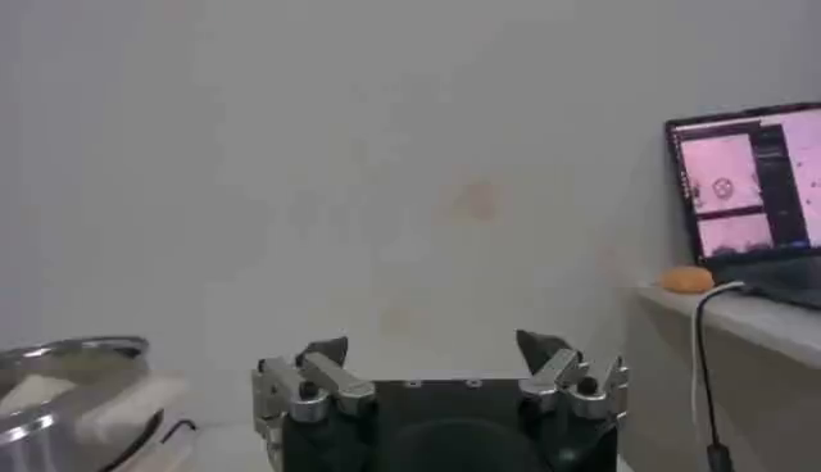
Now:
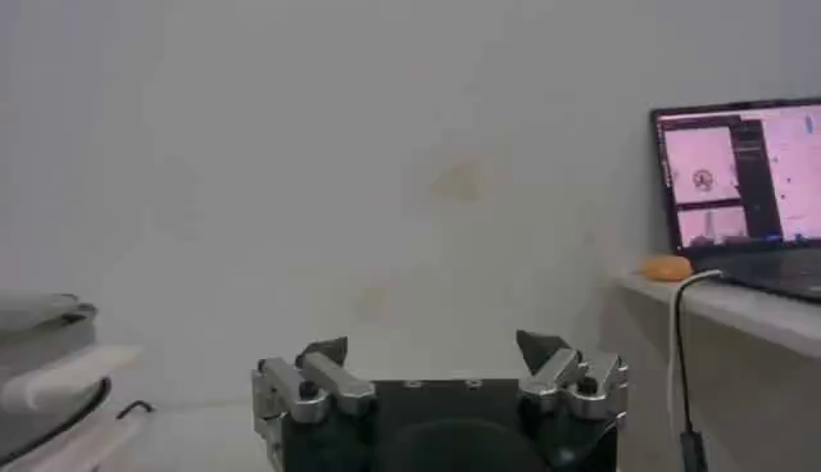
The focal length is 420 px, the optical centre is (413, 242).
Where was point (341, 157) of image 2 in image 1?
[363, 182]
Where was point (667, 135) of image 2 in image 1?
[684, 145]
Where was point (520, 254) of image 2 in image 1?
[540, 269]
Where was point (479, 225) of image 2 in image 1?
[498, 242]
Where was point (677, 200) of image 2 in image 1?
[697, 210]
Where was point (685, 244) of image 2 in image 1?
[707, 254]
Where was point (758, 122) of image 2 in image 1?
[779, 127]
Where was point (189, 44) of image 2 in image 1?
[217, 84]
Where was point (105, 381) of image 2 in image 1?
[160, 412]
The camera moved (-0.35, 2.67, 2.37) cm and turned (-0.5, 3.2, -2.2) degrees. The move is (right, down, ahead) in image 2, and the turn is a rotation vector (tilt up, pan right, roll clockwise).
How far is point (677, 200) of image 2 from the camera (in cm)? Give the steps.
Same point in image 1: (697, 210)
Lens distortion: small
Without the rotation = (697, 210) rotated by (0.5, -3.2, 2.2) degrees = (665, 218)
Disparity in y = 218 − 200 = 18 px
Pixels from centre = 218 − 242 = -24 px
Depth = (focal length × move down − pixels from centre × move ahead) ÷ disparity = (420 × 2.67 − (-24) × 2.37) ÷ 18 = (1121.4 − (-56.88)) ÷ 18 = 1178.28 ÷ 18 = 65.5 cm
